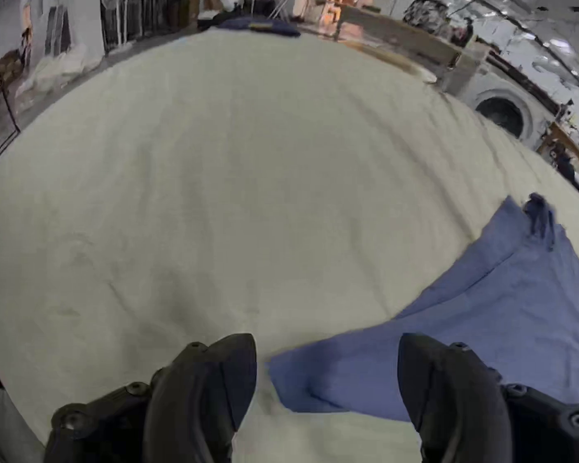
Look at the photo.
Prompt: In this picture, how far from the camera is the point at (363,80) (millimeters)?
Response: roughly 434 millimeters

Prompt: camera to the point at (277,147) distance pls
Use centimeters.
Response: roughly 25 centimeters

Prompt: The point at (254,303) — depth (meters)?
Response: roughly 0.16 meters

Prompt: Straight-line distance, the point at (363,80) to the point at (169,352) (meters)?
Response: roughly 0.57 meters

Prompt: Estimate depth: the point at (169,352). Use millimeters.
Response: roughly 138 millimeters

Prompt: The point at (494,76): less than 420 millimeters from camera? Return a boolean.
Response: false

